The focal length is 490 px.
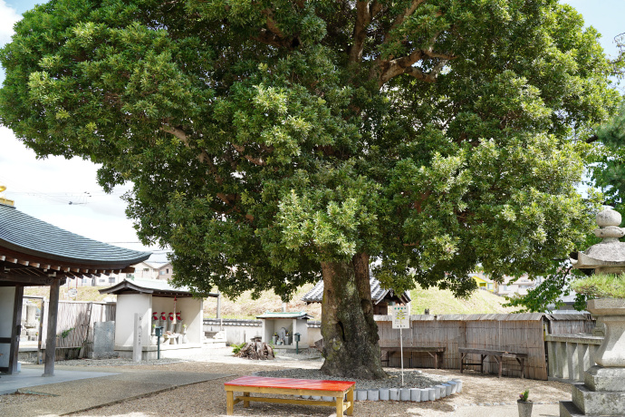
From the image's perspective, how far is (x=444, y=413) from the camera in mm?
8484

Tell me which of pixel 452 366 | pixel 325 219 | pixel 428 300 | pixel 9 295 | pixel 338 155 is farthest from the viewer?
pixel 428 300

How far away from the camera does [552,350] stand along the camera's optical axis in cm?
1324

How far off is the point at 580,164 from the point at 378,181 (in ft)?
11.3

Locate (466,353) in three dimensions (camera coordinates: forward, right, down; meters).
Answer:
(14.71, 4.61, 4.34)

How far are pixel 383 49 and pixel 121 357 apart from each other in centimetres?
1461

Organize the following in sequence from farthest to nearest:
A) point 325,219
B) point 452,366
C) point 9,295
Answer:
point 452,366 > point 9,295 > point 325,219

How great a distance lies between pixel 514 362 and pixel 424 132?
8.57 m

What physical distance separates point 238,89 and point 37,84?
10.2ft

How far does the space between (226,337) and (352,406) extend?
20.4 metres

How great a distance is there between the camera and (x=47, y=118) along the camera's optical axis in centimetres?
820

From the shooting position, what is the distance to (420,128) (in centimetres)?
1098

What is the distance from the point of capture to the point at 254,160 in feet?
30.2

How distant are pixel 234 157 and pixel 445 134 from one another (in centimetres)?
433

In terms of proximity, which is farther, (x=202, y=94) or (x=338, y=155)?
(x=338, y=155)

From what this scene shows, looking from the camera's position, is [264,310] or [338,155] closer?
[338,155]

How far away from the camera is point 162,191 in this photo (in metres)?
10.6

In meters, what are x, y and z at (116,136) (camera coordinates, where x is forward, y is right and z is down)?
(8.84, -3.54, -1.30)

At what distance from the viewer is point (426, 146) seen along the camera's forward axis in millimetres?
8977

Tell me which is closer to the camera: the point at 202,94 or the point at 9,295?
the point at 202,94

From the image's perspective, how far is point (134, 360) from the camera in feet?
56.4

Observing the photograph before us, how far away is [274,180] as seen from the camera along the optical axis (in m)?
8.52

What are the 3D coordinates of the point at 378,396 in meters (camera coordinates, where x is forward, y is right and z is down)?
(9.51, 1.27, 3.64)
